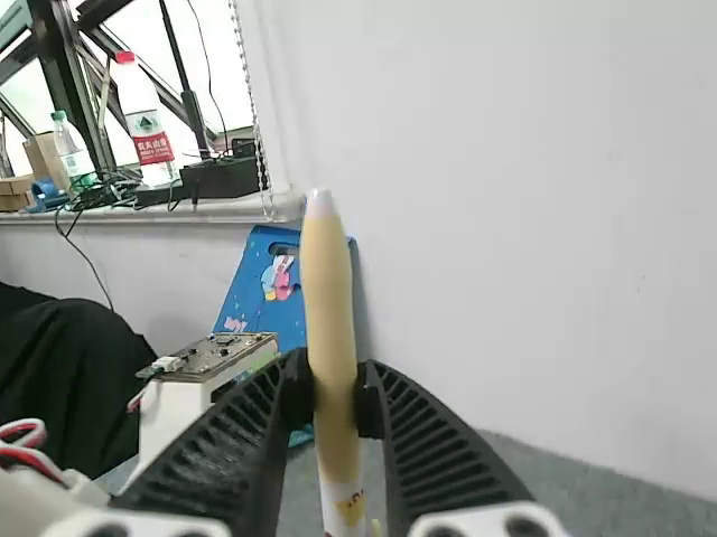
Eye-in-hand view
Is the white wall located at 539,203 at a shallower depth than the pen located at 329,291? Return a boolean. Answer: False
